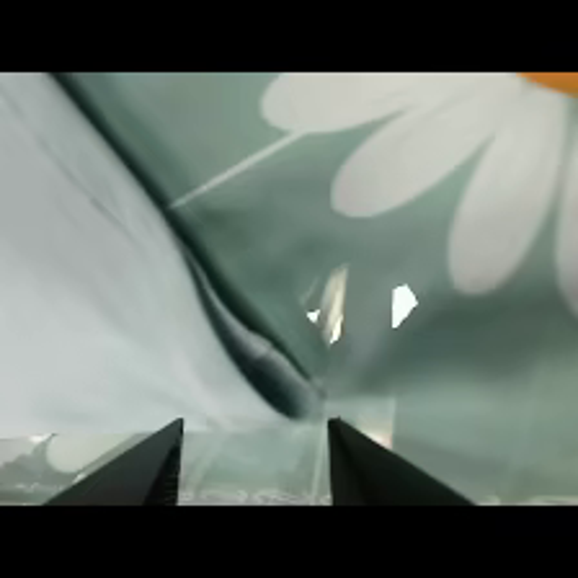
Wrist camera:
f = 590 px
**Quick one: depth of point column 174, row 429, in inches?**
7.1

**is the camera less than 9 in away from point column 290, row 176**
yes

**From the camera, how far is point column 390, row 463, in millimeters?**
155

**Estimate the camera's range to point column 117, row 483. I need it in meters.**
0.139

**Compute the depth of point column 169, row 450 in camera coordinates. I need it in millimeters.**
167

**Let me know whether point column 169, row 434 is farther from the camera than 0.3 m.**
no

